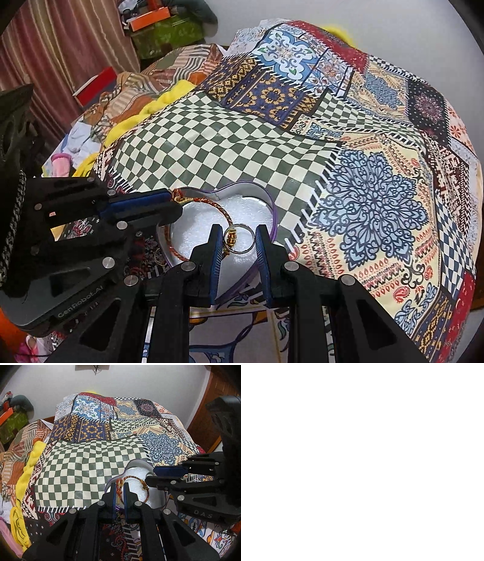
Guess how far the heart-shaped box at (136, 461) is from the lens.
[1] 364 mm
[2] 172 mm
[3] 767 mm
[4] 1619 mm

[2]

How far apart are the patchwork bedspread at (84, 467) and the heart-shaped box at (136, 461) in real space, point to point?
[1] 161 mm
[2] 248 mm
[3] 67 mm
[4] 104 mm

[4]

Looking at this photo, what's the depth of point (155, 520)?
[1] 62 mm
[2] 33 mm
[3] 118 mm

[1]

